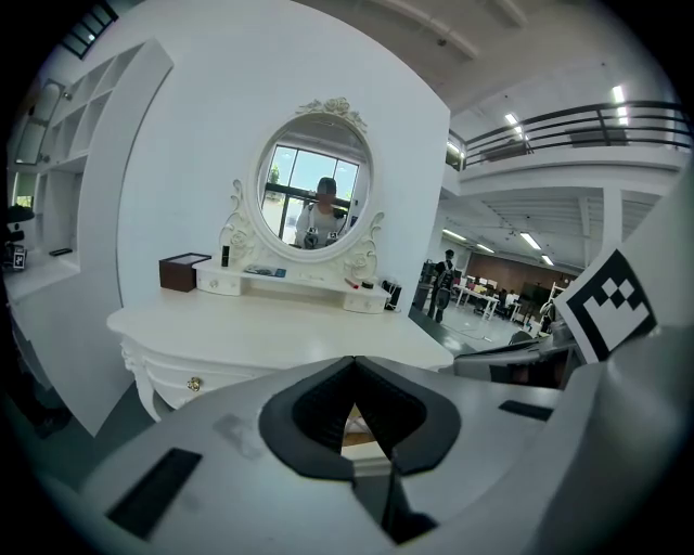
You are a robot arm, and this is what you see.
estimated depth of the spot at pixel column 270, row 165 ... 531 millimeters
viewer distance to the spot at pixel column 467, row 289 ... 4447 millimeters
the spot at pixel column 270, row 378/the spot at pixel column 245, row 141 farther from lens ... the spot at pixel column 245, row 141
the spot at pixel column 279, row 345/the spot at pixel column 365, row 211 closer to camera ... the spot at pixel column 279, row 345
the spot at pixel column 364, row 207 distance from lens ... 652 millimeters
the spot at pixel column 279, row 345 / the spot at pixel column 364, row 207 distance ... 589 millimeters
